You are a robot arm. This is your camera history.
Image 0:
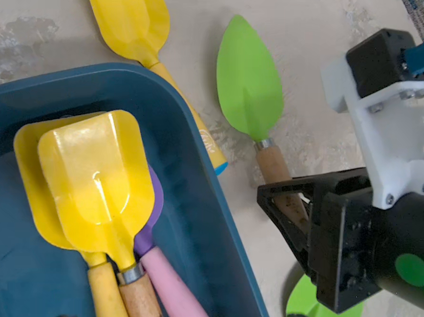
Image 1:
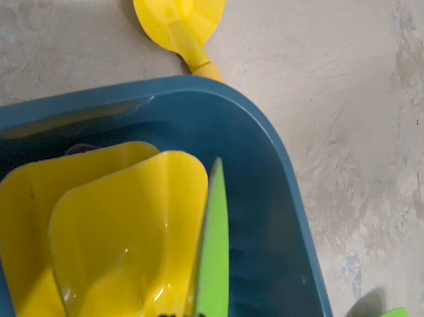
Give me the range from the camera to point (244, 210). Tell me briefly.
6.4 inches or so.
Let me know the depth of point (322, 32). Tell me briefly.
Somewhere near 11.0 inches.
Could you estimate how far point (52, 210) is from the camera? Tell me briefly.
4.2 inches from the camera.
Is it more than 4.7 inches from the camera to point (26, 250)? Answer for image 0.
Yep.
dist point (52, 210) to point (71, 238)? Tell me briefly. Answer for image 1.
Around 0.5 inches, point to point.
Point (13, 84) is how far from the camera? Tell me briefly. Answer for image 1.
Close to 5.3 inches.
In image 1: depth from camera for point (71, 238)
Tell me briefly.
That's 4.0 inches.
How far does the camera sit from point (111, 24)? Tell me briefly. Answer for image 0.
10.4 inches from the camera.
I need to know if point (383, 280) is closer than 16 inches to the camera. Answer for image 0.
Yep.
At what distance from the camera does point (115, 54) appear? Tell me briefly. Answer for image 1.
6.5 inches or so.
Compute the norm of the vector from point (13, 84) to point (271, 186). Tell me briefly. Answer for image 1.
Approximately 4.8 inches.
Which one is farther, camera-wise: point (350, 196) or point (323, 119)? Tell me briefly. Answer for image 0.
I think point (323, 119).
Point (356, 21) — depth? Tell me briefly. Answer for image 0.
Estimated at 16.6 inches.
